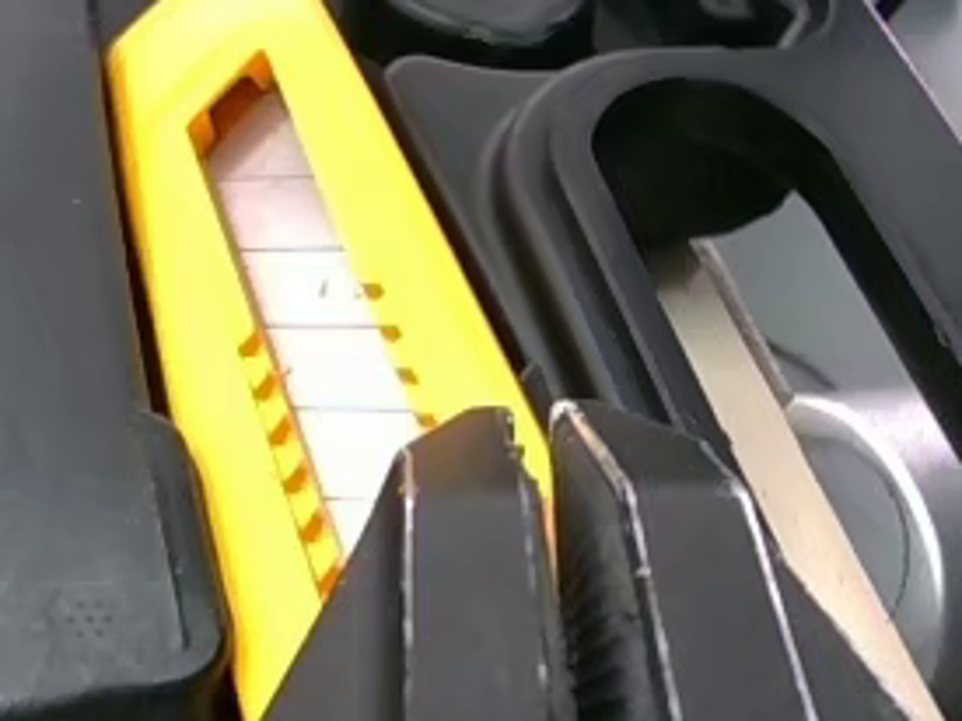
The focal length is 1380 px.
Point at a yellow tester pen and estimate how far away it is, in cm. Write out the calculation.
Pixel: (316, 316)
Edges: (163, 367), (469, 293)
Span in pixels = sqrt((469 - 163)^2 + (367 - 293)^2) = 315 px
Real span ≈ 2.9 cm
Distance from the camera = focal length * real span / span in pixels = 1380 * 2.9 / 315 = 12.7 cm
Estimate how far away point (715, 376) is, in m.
0.150
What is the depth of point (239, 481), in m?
0.115
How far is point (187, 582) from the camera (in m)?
0.107
